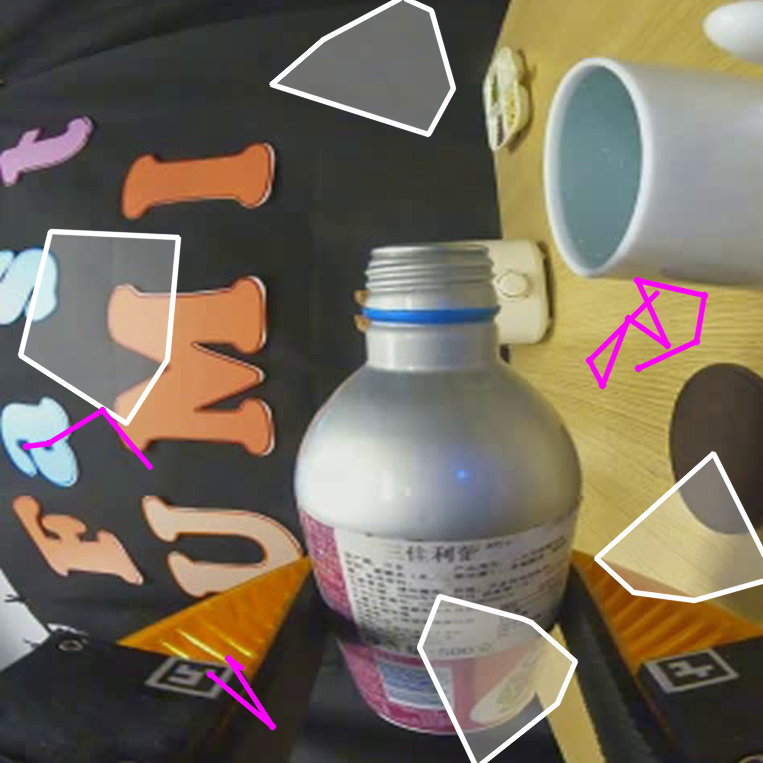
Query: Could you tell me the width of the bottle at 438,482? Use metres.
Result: About 0.061 m.
